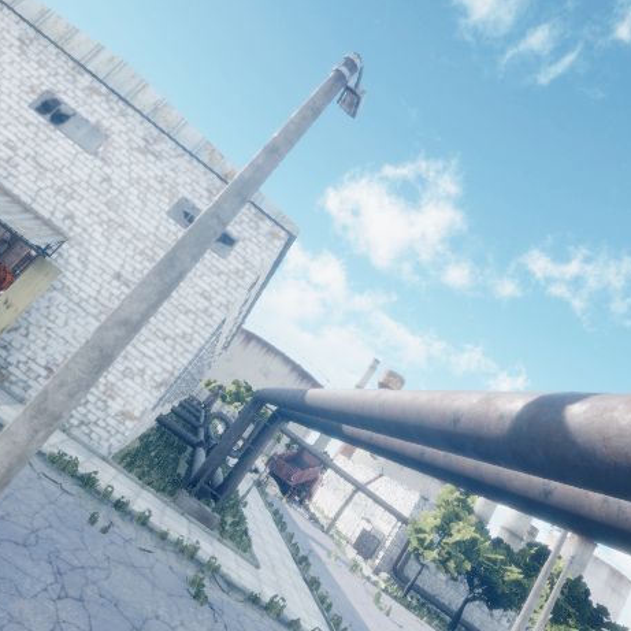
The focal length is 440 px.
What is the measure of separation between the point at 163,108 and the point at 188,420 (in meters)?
27.1

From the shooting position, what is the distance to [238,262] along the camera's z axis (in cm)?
1772

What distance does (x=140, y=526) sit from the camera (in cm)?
1186

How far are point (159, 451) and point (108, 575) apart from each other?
1343cm

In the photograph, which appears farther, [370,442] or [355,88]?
[355,88]

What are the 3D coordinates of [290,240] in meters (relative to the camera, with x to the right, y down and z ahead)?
(-1.08, -3.21, 18.78)

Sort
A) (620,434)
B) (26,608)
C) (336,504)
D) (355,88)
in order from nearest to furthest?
1. (620,434)
2. (26,608)
3. (355,88)
4. (336,504)

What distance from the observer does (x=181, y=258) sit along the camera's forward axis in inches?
207

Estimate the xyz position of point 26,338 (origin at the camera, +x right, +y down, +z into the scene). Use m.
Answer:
(-10.28, 0.83, 15.39)

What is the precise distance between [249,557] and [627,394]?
16.8m

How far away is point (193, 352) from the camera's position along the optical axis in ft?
54.9

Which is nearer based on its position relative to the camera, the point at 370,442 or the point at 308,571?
the point at 370,442

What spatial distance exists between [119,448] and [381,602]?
19.5 m

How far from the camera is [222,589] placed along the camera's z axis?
11616 mm

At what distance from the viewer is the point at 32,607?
6317 millimetres

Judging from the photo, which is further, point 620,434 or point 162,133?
point 162,133

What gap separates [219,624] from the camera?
381 inches

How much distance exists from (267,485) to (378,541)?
43.9ft

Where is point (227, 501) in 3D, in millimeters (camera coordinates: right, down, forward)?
(-4556, 9638, 22393)

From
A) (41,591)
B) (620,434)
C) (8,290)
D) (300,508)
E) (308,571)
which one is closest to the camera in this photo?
(620,434)

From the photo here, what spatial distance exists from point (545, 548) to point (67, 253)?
41.4 m

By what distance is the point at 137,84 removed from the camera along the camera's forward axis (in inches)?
691

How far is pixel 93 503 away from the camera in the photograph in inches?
440
